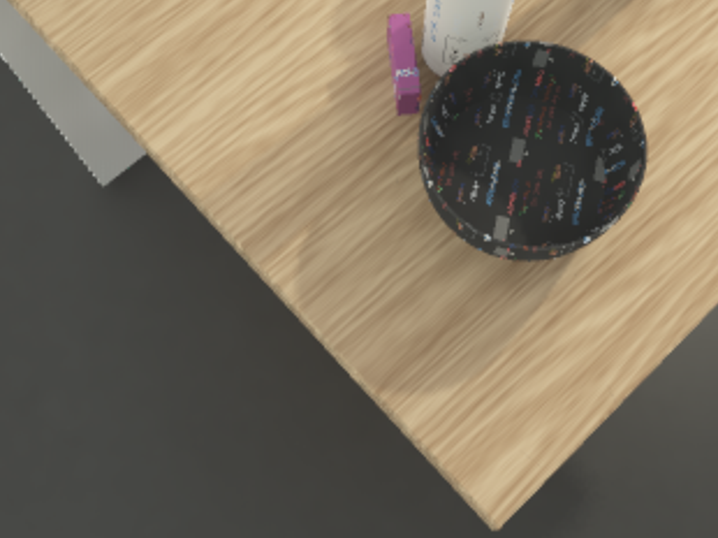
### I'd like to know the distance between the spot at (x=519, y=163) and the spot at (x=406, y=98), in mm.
86 mm.

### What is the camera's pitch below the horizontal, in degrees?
74°.

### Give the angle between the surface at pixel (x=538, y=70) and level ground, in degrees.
79°.

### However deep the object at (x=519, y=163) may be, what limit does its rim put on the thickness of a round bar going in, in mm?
133 mm.

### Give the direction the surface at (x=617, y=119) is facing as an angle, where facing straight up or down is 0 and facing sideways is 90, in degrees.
82°.

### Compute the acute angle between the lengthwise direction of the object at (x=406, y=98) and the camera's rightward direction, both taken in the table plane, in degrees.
84°.

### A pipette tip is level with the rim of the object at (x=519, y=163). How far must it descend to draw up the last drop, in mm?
51 mm.

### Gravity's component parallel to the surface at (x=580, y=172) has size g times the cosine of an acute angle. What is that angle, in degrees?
90°.

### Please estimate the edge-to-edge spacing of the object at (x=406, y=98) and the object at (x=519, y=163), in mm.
12 mm.

